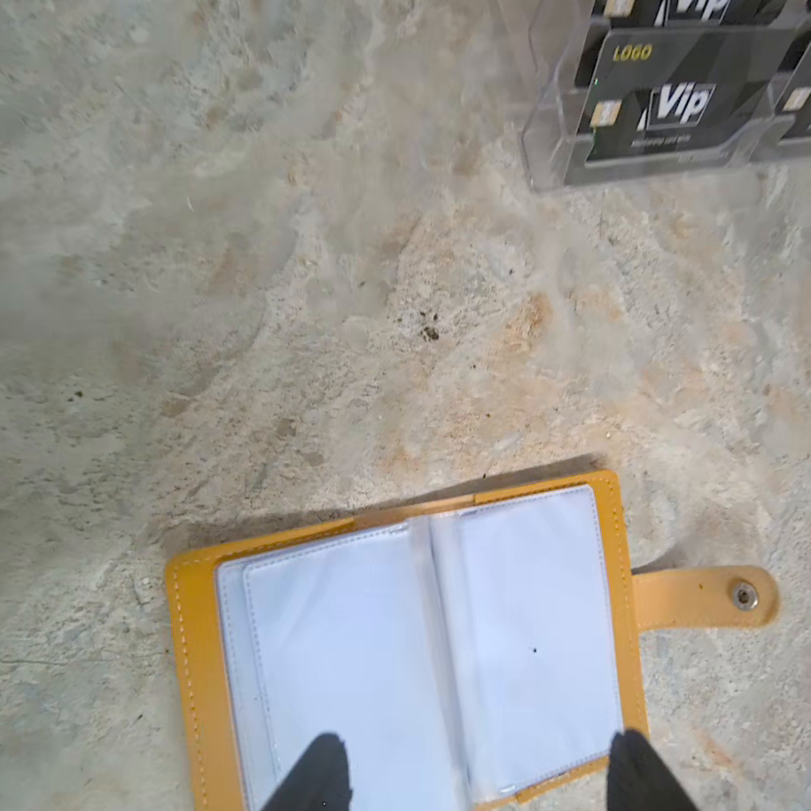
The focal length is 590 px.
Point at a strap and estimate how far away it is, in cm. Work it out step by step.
Pixel: (728, 596)
Edges: (634, 600), (778, 595)
Size in the image = √((778 − 634)² + (600 − 595)²) = 144 px
True size ≈ 5.1 cm
Depth = focal length × true size / size in the image = 590 × 5.1 / 144 = 20.9 cm
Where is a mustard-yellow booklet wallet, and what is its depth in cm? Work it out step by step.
Pixel: (432, 629)
Edges: (187, 727), (775, 607)
Size in the image = √((775 − 187)² + (727 − 607)²) = 600 px
True size ≈ 19.9 cm
Depth = focal length × true size / size in the image = 590 × 19.9 / 600 = 19.6 cm
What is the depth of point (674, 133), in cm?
23.5
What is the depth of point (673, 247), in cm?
25.0
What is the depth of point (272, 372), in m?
0.193
